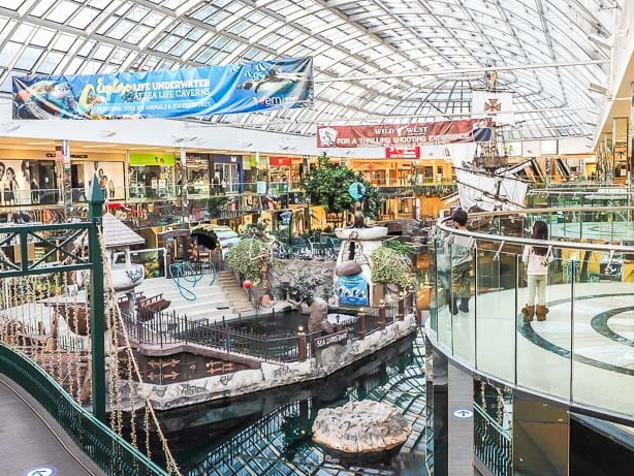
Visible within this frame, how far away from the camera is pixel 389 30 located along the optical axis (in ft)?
156

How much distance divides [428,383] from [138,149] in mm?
30386

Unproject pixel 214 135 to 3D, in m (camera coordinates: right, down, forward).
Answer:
(-5.94, -5.91, 39.96)

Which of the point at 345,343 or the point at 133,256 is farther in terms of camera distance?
the point at 133,256

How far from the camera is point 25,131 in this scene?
27383mm

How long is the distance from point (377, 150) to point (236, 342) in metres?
39.1

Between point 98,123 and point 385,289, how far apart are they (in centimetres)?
1461

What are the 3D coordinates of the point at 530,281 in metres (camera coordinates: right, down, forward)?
(2.01, 0.41, 6.55)

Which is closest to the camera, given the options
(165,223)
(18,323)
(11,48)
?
(18,323)

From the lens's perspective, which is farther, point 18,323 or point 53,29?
point 53,29

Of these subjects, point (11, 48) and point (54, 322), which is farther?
point (11, 48)

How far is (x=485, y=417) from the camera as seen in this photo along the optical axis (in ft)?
28.8

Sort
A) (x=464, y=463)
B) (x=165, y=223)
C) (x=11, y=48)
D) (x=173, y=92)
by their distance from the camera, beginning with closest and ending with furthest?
(x=464, y=463) < (x=173, y=92) < (x=11, y=48) < (x=165, y=223)

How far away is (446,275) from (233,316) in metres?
21.5

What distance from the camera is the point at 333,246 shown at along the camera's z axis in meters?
40.4

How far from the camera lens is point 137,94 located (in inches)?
706

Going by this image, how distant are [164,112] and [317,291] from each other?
15914 millimetres

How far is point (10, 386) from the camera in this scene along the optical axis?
42.4ft

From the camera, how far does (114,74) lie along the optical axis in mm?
18149

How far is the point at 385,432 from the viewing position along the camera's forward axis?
18752 mm

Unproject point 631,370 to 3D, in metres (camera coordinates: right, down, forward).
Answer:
(2.58, 1.08, 5.72)

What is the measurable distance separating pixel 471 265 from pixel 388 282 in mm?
22968

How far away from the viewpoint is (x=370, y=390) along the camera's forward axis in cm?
2317
